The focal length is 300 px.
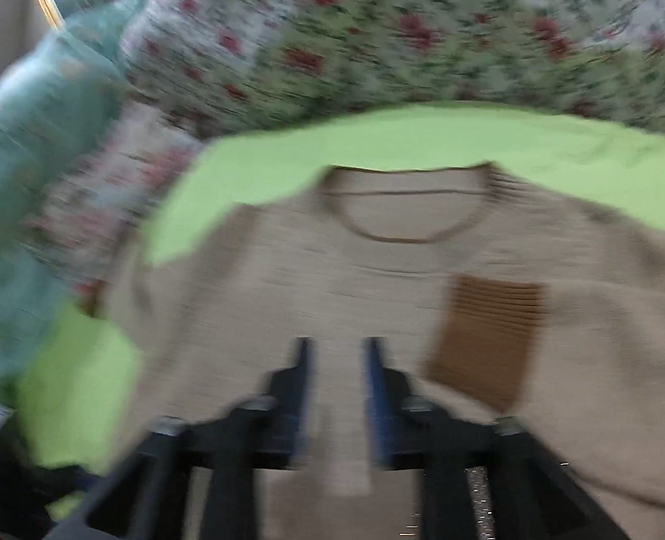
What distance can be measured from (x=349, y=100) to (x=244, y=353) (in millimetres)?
311

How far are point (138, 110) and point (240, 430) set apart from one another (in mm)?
557

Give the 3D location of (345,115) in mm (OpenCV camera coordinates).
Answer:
(15, -181, 323)

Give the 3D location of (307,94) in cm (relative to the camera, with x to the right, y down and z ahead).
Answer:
(-3.3, -22.8, 34.6)

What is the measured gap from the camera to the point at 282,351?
16.8 cm

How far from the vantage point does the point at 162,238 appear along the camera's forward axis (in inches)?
14.90

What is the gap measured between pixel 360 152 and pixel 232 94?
0.834ft

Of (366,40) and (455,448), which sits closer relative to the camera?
(455,448)

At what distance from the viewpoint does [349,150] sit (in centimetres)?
28.9

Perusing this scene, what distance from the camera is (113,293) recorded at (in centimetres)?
38.3

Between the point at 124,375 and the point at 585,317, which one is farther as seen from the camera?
the point at 124,375

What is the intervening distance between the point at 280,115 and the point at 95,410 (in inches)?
18.50

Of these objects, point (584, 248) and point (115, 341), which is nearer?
point (584, 248)

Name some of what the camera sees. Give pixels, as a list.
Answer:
- teal cloth (13,202)

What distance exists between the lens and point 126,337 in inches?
12.24

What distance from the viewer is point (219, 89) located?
38.0cm

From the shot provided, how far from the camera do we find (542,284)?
147 millimetres

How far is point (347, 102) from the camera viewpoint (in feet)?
1.09
